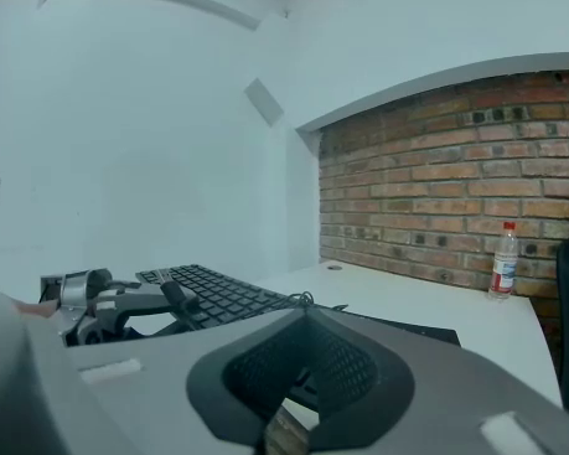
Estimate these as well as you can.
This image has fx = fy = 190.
Quick one: depth of the surface at (405, 257)?
Answer:
~60.7 centimeters
Distance of the surface at (288, 164) from the lens?
Answer:
~87.3 centimeters
which is deeper the surface at (409, 128) or the surface at (206, 229)
Answer:
the surface at (206, 229)
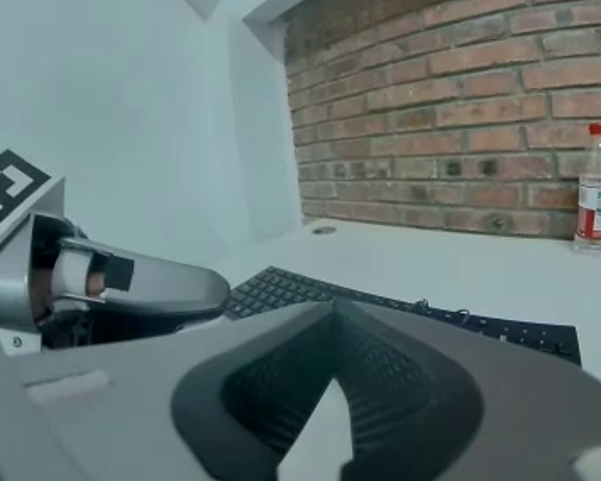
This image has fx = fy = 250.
Quick one: depth of the surface at (557, 170)?
Answer:
~32.8 centimeters
Distance of the surface at (374, 102) from the lens?
Answer:
~55.7 centimeters
which is deeper the surface at (305, 187) or the surface at (330, 403)
Answer:
the surface at (305, 187)
